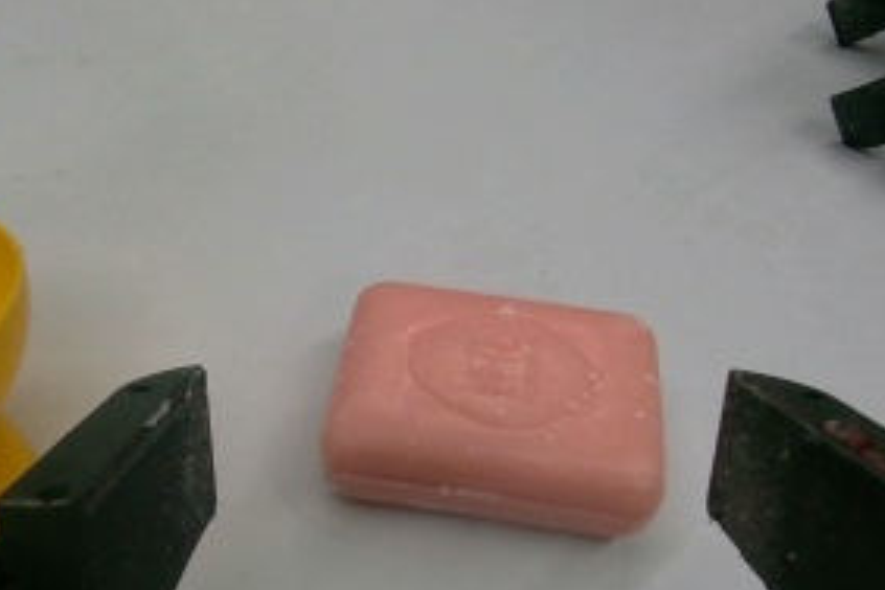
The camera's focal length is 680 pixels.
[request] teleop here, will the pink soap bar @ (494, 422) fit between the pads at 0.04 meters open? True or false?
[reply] false
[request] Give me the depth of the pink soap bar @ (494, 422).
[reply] 150 millimeters
